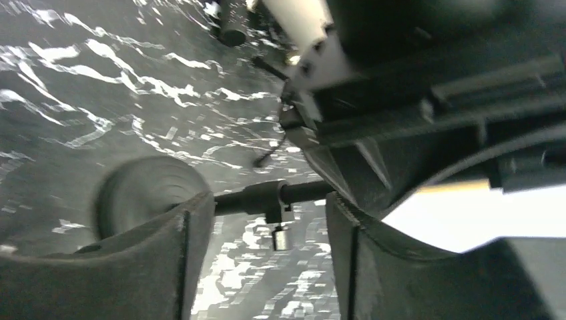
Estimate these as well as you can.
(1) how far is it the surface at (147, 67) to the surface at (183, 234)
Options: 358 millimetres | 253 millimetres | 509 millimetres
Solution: 253 millimetres
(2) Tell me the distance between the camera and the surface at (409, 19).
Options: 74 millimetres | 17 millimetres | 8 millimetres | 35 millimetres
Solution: 74 millimetres
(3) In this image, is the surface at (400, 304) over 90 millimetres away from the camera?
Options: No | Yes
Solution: No
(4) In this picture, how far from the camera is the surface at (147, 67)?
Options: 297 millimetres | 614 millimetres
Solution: 297 millimetres
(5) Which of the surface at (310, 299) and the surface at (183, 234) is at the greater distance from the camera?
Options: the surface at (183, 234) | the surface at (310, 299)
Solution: the surface at (310, 299)
